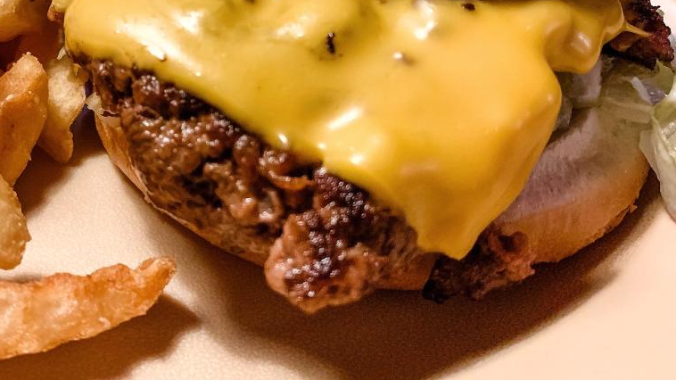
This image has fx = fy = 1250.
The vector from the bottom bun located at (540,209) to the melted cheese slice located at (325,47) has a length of 54 mm.
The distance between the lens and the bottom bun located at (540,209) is 236 mm.
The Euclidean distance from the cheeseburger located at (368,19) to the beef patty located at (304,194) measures 35 mm.
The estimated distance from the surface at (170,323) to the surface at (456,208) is 62 mm.
